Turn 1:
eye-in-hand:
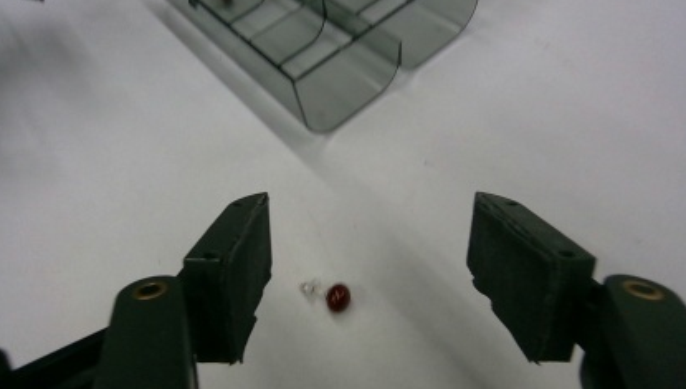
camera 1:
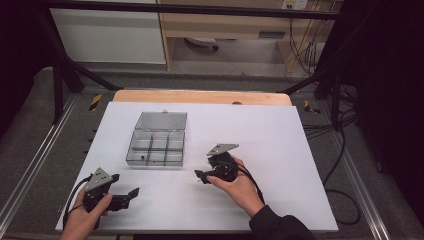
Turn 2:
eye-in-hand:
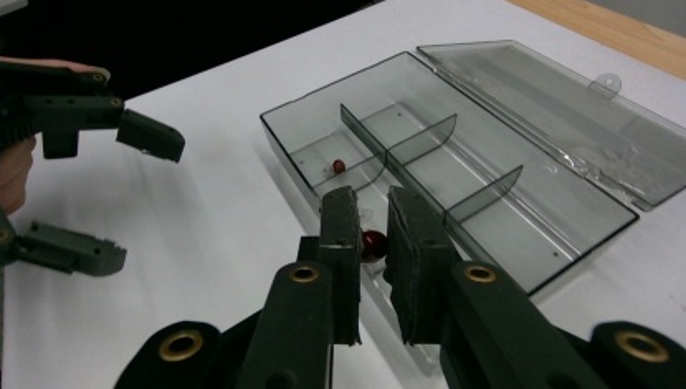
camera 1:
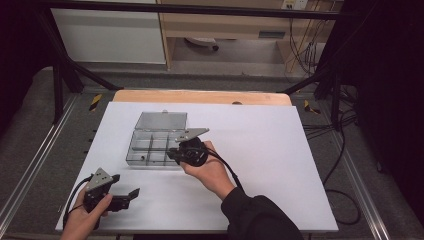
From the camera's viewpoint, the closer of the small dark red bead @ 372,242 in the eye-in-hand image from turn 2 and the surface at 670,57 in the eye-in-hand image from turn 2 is the small dark red bead @ 372,242 in the eye-in-hand image from turn 2.
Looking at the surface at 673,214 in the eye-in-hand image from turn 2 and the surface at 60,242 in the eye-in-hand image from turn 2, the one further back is the surface at 673,214 in the eye-in-hand image from turn 2.
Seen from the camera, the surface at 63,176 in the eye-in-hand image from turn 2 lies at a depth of 28.9 cm.
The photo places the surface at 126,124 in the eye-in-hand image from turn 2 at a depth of 22.4 cm.
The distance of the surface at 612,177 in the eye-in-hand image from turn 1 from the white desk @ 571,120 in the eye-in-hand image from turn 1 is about 3.3 cm.
